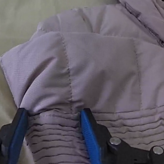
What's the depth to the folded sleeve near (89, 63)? about 12.1 cm
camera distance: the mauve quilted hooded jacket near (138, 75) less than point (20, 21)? yep
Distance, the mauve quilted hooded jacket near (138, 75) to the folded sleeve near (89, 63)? about 5.2 cm
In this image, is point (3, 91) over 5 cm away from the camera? yep
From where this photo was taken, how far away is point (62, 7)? about 22.1 cm
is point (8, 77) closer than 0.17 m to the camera yep
